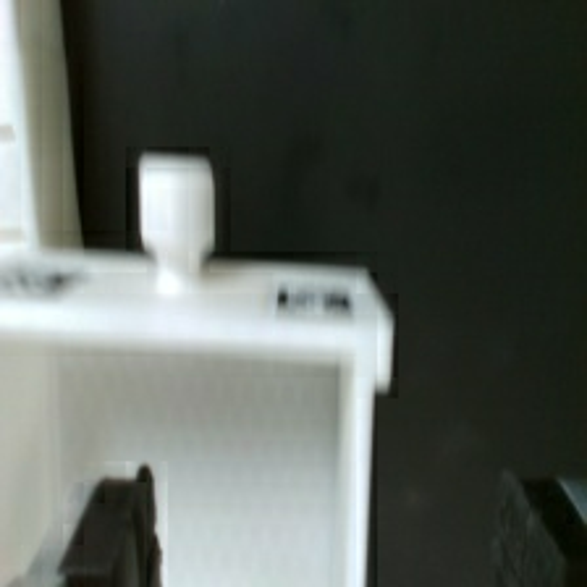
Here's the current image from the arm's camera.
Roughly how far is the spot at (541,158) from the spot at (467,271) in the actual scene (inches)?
From the spot at (541,158) to the spot at (467,271) it is 1.5 inches.
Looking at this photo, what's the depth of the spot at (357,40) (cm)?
In this image, the depth of the spot at (357,40) is roughly 16.3 centimeters.
